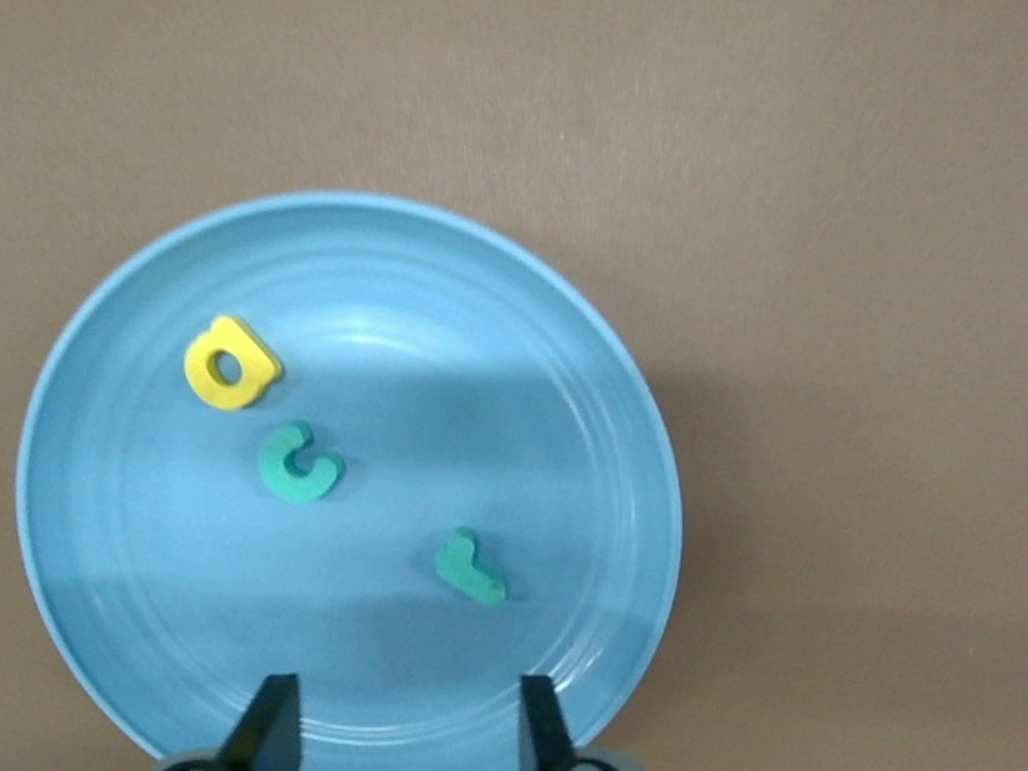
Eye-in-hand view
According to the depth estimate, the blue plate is 0.219 m from the camera.
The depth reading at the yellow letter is 0.212 m.
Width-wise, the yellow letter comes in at 0.025 m.
